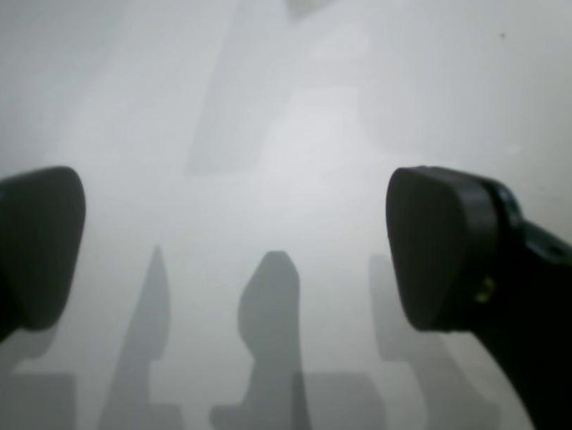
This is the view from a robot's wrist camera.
From where the camera stands, is the spot at pixel 186,180 or the spot at pixel 531,87 closer? the spot at pixel 186,180
What's the length of the vector from the spot at pixel 233,88 to the spot at pixel 341,285 in metres? about 0.104 m
What depth would a depth sensor at the camera report for the spot at pixel 285,65 in metres? about 0.186 m
Determine whether the spot at pixel 158,140 is positioned at a distance of less than 0.41 m from the camera. yep
depth of the spot at pixel 341,285
Answer in metres. about 0.177 m
How far does the camera sit from the spot at pixel 88,141 in metres? about 0.166 m
Estimate the camera's range to the spot at pixel 233,88. Answer in metres. about 0.180 m
Estimate how far the spot at pixel 285,65 lies from the spot at pixel 88,141 in the physical scene. Answer in metres. about 0.099 m
